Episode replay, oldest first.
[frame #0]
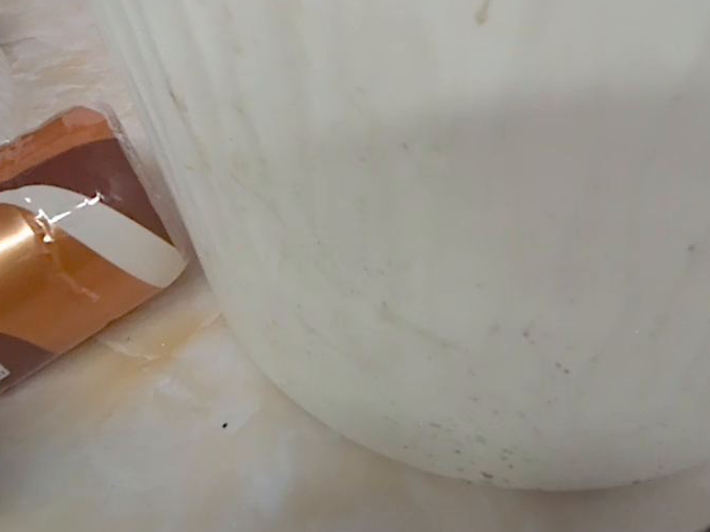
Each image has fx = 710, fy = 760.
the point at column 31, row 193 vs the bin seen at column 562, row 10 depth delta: 10.1cm
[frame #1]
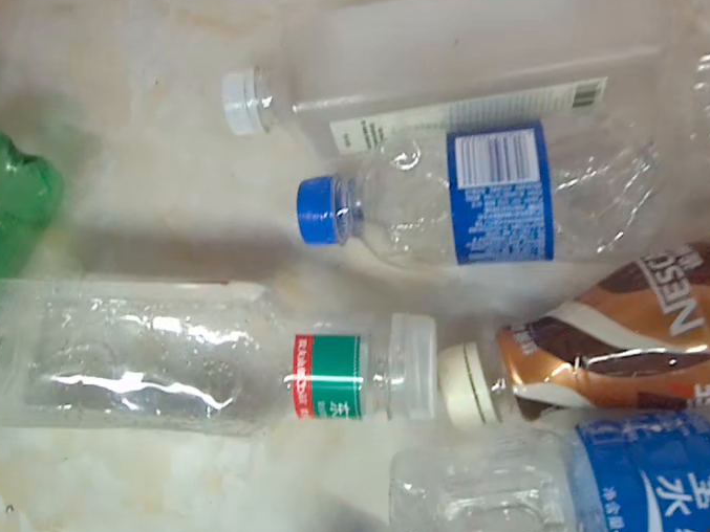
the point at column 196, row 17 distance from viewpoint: 40.1cm
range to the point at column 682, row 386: 27.2cm
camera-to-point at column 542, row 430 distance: 31.4cm
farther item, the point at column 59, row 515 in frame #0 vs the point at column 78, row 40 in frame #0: the point at column 78, row 40 in frame #0
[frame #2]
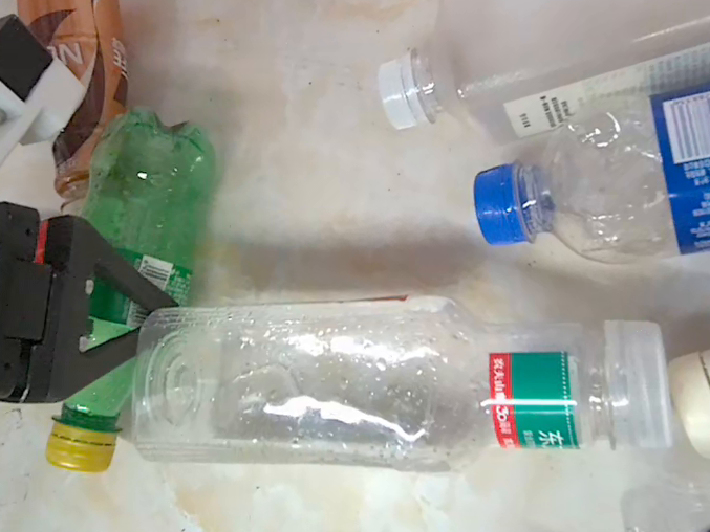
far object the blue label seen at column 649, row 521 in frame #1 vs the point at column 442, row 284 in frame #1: the point at column 442, row 284 in frame #1
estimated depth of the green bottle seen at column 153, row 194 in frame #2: 34.8cm
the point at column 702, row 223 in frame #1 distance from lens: 30.6cm
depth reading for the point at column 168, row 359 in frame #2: 29.4cm
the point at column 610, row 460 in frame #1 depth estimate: 25.8cm
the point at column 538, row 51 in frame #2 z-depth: 27.1cm
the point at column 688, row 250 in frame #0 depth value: 11.1cm
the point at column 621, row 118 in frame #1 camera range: 32.0cm
